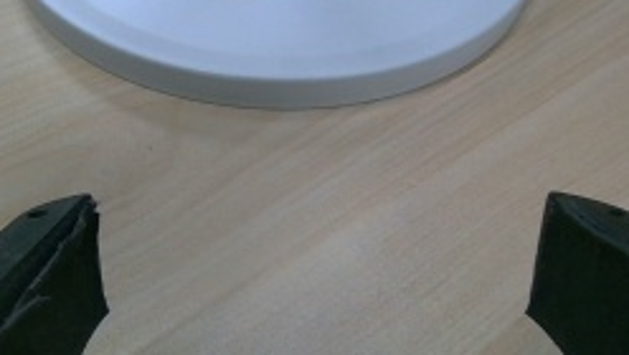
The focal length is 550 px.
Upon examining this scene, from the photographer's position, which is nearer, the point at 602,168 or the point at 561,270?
the point at 561,270

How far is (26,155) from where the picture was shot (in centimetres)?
15.4

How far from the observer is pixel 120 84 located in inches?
6.79

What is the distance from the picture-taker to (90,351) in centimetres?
12.4

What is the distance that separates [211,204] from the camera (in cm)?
15.1

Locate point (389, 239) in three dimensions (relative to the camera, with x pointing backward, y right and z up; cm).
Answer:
(-15.0, 2.0, -1.7)

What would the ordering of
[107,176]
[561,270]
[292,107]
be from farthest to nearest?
[292,107], [107,176], [561,270]

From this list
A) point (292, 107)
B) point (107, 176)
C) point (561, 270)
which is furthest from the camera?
point (292, 107)

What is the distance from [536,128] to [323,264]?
0.278 ft

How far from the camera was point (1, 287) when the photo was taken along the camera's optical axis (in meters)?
0.065

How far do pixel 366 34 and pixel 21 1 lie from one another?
0.407ft

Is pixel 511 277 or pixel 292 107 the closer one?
pixel 511 277

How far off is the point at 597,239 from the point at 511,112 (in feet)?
0.344

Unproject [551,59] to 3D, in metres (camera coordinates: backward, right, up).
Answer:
(-0.199, 0.081, 0.041)

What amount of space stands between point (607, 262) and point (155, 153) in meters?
0.119

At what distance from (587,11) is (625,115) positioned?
0.052 metres

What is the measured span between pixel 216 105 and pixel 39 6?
0.071m

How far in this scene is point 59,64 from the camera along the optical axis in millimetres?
175

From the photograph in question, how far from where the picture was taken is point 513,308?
0.468 ft

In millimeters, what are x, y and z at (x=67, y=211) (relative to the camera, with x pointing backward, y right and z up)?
(-84, -39, -5)

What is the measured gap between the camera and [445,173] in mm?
165

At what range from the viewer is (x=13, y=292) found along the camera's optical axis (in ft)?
0.220
